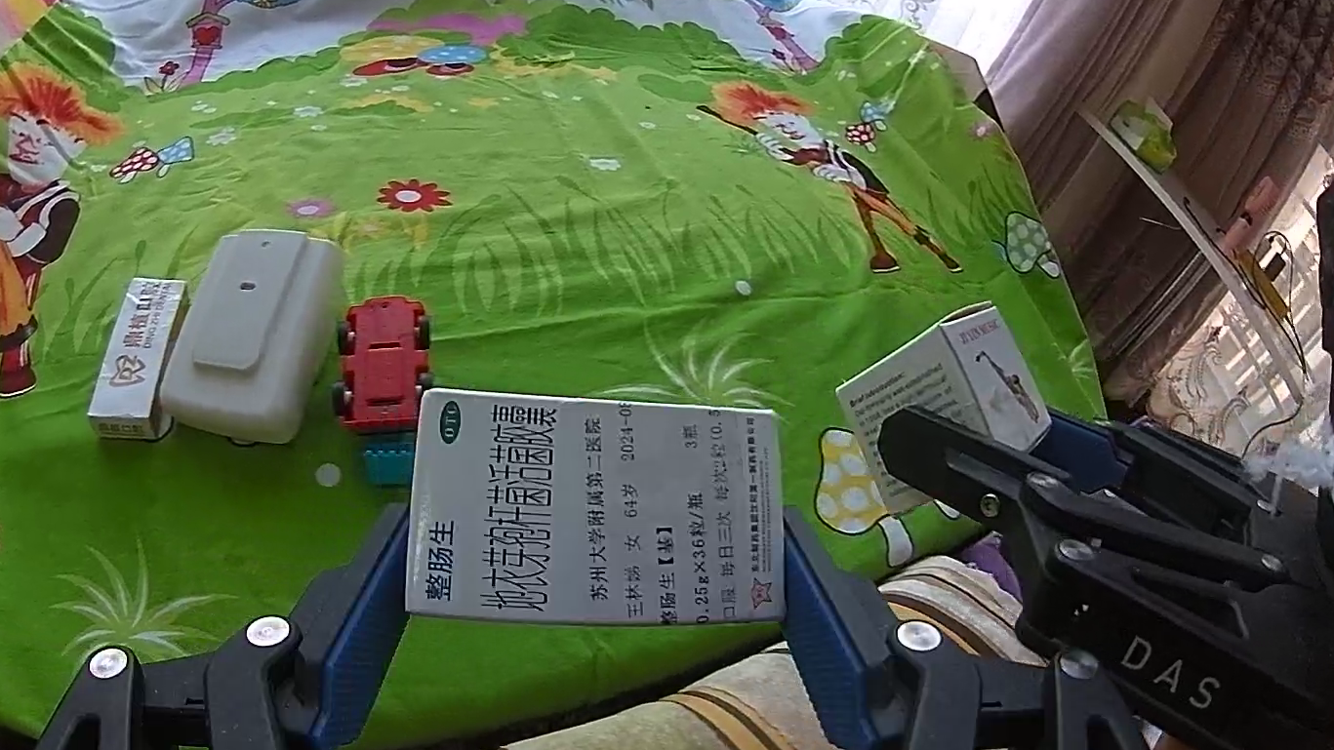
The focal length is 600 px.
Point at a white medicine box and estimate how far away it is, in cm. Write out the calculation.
Position in the image: (590, 507)
Endpoints: (594, 625), (609, 400)
Size in the image = √((609 − 594)² + (625 − 400)²) = 225 px
Actual size ≈ 3.9 cm
Distance = focal length × actual size ÷ size in the image = 600 × 3.9 ÷ 225 = 10.4 cm
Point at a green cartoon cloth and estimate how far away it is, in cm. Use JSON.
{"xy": [602, 185], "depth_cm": 36.0}
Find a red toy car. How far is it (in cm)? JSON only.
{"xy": [384, 363], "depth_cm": 21.3}
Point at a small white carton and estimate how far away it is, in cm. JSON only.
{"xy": [138, 363], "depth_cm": 19.6}
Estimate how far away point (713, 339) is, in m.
0.30
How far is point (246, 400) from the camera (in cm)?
19.1
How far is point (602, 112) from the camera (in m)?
0.42
